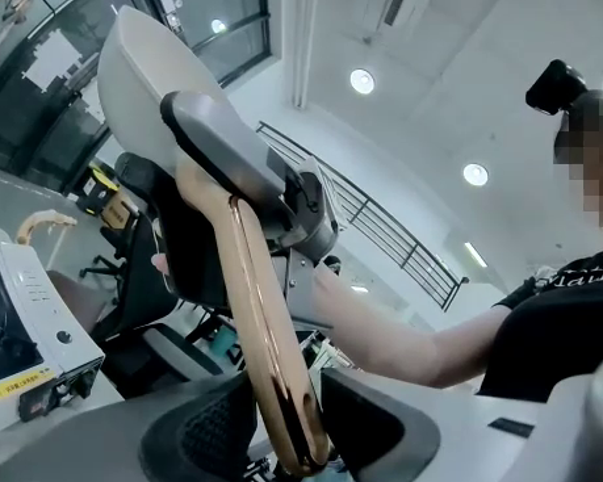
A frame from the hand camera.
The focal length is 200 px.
So how far away from us is the handle at pixel (266,344) in this picture? A rough figure will do. Reply in plain English.
0.1 m, roughly.
How far back from the lens is the point at (396,146)? A rough figure will do. Reply in plain English.
Roughly 4.5 m.
How far does the camera sit from the point at (298,107)? A rough figure will do. Reply in plain English.
Around 4.7 m.
Calculate the distance from the handle at pixel (266,344) to the point at (396,146). A rough figure will do. Reply in plain English.
My estimate is 5.5 m.
Not the pixel distance, the real one: how far is the point at (463,265) from the point at (413,289)? A rough figure will do. Reply in plain English.
That's roughly 1.7 m.
The point at (298,107) to the point at (424,202), how far? A rough figure will do. Reply in plain English.
Around 3.9 m, point to point.
The point at (287,128) is how far from the point at (277,141)? A rough figure will do. Reply in plain English.
That's roughly 0.5 m.
Let me know the depth of the point at (287,128). A rough figure will do. Reply in plain English.
Its depth is about 4.4 m.
